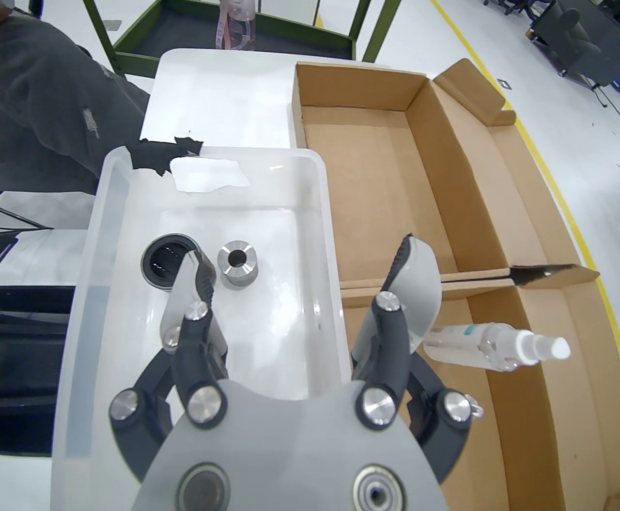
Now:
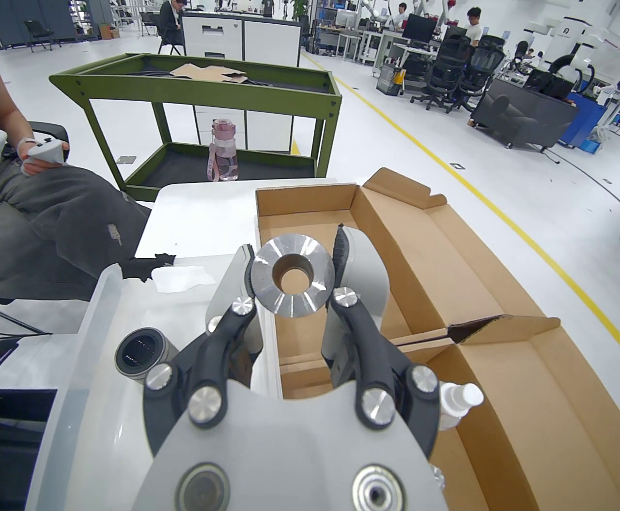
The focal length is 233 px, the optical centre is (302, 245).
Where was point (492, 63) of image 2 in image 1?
out of view
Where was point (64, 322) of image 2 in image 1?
[64, 216]
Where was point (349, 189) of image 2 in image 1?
[415, 82]
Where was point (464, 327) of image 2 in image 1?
[527, 269]
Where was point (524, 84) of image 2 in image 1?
[600, 3]
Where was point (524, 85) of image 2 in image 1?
[600, 4]
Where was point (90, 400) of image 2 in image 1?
[111, 306]
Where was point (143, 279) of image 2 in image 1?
[160, 172]
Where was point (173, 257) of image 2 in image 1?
[200, 144]
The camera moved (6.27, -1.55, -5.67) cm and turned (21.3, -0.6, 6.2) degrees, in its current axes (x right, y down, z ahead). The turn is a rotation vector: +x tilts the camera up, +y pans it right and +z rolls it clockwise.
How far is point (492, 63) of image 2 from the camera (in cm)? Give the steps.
Match in image 1: out of view, so can't triangulate
Depth by eye ≈ 272.9 cm
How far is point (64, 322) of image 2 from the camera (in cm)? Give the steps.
Match in image 1: (64, 216)
Lens distortion: too large to triangulate
Depth by eye ≈ 84.0 cm
